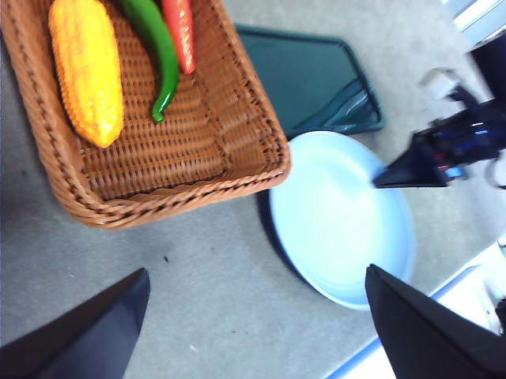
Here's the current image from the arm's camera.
**Question:** I need the distance between the fingertips and the basket at (170, 201). Answer in millimeters. Answer "N/A" if you can't see it.
**Answer:** 143 millimeters

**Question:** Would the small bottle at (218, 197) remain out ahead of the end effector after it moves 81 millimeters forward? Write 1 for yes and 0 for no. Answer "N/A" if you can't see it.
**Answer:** N/A

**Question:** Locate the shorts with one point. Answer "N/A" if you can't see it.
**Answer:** N/A

